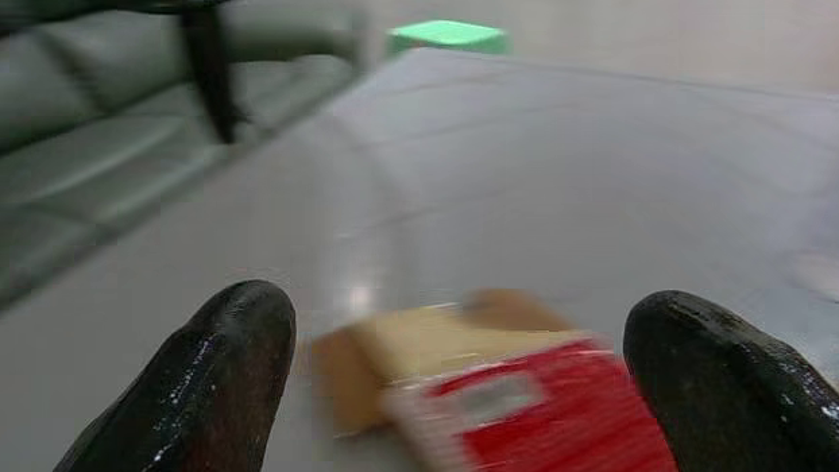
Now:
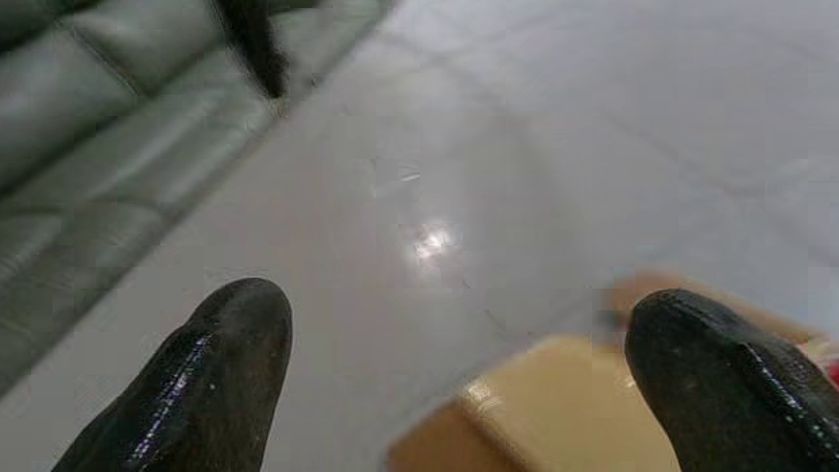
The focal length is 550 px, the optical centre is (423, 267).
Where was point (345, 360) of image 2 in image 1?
hidden
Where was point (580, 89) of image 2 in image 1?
[467, 195]
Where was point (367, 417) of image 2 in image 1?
hidden
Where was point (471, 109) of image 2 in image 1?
[376, 195]
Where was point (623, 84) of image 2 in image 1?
[501, 197]
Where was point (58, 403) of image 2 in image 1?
out of view
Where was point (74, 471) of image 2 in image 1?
on the gripper
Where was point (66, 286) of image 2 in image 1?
out of view
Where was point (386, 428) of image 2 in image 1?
hidden
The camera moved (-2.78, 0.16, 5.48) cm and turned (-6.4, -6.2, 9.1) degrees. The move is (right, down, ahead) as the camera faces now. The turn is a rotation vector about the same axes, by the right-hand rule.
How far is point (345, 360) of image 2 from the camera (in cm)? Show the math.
Same point in image 1: hidden, so can't triangulate
Estimated depth ≈ 17.7 cm
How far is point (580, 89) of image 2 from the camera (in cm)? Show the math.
Same point in image 1: (467, 195)
Lens distortion: small
With the camera's turn undone = (467, 195) rotated by (6.4, 6.2, -9.1) degrees = (512, 119)
Parallax in x = 512 - 580 = -68 px
Pixels from centre = 512 - 423 = 89 px
Depth = (focal length · move right - pixels from centre · move ahead) / parallax = (550 · (-2.78) - 89 · 5.48) / (-68) = (-1529 - 487.72) / (-68) = -2016.72 / (-68) = 29.7 cm
